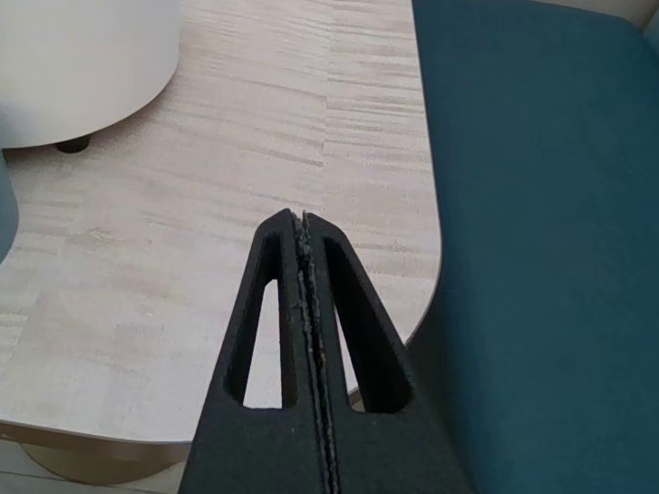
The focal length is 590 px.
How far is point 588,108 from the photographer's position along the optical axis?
3.442ft

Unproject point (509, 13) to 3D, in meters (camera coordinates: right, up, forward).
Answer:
(0.357, 0.474, 1.246)

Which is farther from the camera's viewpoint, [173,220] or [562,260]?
[562,260]

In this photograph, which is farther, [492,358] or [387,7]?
[492,358]

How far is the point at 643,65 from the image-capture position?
46.11 inches

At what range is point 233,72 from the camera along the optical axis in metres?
0.408

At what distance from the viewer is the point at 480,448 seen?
59.8 centimetres

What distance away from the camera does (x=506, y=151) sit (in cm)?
93.4

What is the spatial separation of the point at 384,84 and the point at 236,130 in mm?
129

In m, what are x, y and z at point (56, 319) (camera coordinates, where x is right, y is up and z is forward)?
(-0.127, -0.034, 0.255)

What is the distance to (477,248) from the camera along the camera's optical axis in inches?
30.80

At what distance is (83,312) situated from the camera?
260 millimetres

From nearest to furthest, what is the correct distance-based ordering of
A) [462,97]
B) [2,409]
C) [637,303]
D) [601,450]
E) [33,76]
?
[2,409] → [33,76] → [601,450] → [637,303] → [462,97]

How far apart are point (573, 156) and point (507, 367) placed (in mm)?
431

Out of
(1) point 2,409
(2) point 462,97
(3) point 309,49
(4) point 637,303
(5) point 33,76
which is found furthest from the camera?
(2) point 462,97

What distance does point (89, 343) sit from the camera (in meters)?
0.250

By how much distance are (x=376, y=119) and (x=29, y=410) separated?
0.933 ft

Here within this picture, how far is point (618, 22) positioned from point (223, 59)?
113.1cm

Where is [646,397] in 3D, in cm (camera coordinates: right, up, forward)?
(33.8, -16.4, 67.8)

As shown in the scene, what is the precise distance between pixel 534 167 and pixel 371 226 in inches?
25.71

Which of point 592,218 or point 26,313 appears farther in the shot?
point 592,218

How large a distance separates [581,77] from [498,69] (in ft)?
0.490

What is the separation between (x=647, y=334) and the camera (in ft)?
2.420
